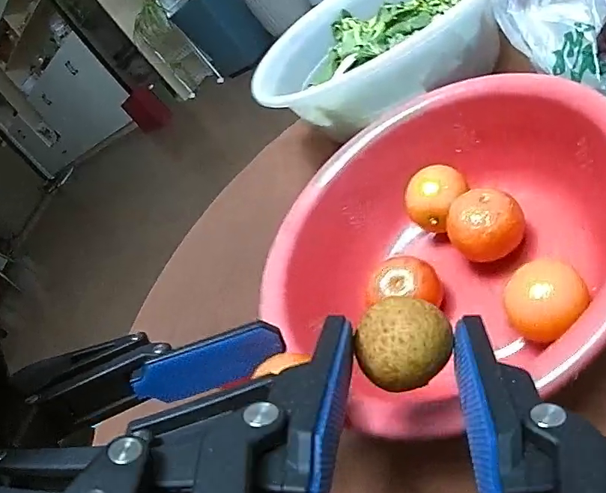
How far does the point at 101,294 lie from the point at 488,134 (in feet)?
7.099

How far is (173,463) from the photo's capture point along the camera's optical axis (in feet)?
0.253

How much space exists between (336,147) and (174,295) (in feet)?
0.686

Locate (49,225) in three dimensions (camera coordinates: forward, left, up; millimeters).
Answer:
(3990, 2488, 149)

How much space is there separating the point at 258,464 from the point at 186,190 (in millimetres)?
2102

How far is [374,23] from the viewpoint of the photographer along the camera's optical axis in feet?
1.205

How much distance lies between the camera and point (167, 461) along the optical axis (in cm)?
7.7

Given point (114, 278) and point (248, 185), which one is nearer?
point (248, 185)

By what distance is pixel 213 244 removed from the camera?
0.446 m

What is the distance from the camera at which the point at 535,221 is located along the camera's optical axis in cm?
22.3

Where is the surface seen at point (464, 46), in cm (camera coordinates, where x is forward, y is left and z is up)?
(28.6, -11.0, 14.1)

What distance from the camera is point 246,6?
2.373 meters

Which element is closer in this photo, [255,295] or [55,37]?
[255,295]

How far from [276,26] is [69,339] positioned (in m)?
1.988

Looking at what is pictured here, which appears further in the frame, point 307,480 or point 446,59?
point 446,59

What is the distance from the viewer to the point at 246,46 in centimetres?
249.8

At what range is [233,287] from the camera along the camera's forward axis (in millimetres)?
379

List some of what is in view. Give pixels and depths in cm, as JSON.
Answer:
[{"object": "brown longan", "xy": [404, 343], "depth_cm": 10.9}]
